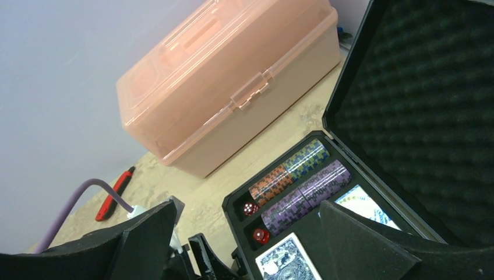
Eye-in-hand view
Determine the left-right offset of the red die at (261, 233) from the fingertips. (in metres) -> 0.02 metres to the right
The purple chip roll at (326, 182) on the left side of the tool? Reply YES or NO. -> NO
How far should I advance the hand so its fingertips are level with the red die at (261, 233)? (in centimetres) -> about 10 centimetres
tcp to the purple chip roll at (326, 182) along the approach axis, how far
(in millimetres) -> about 133 millimetres
